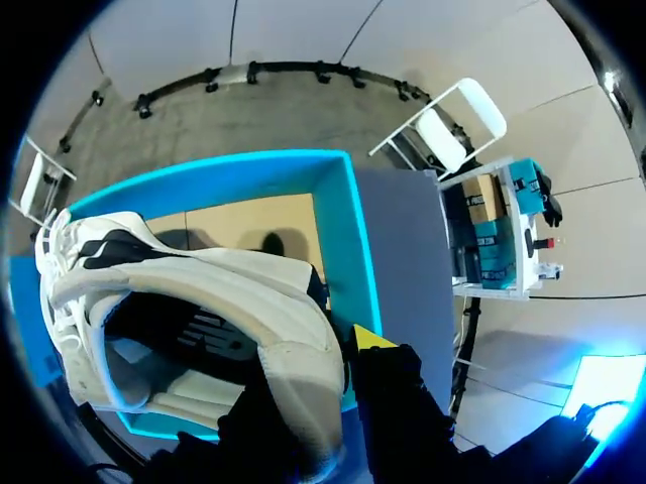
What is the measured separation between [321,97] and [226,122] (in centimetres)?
69.4

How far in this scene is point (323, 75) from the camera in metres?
1.212

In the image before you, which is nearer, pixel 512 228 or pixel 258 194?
pixel 258 194

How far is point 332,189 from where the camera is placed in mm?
263

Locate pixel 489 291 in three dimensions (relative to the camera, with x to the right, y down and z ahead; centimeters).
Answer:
(91.5, 26.3, 102.0)

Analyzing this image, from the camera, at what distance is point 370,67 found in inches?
50.46

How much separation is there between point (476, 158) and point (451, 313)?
77.65 inches

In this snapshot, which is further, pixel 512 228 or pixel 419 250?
pixel 512 228

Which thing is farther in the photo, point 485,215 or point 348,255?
point 485,215

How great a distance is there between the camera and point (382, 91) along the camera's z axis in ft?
4.829

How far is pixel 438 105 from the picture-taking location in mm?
1631

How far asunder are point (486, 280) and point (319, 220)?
4.114 ft

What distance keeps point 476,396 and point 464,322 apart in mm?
774

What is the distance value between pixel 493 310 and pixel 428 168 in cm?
130.6

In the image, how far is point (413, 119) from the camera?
108.2 centimetres

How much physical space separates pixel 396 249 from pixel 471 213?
1020mm

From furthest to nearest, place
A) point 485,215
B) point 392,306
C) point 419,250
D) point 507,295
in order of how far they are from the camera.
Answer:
point 485,215 > point 507,295 > point 419,250 > point 392,306

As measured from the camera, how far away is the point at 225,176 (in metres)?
0.203

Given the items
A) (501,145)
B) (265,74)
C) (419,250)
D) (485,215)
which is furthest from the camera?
(501,145)

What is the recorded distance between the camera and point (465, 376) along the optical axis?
4.724ft

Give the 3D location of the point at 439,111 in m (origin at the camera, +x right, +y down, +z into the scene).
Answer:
(1.052, -1.401, 1.657)

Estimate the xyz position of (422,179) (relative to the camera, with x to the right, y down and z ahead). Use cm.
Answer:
(20.2, -16.1, 45.5)

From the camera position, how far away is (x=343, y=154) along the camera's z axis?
220 millimetres
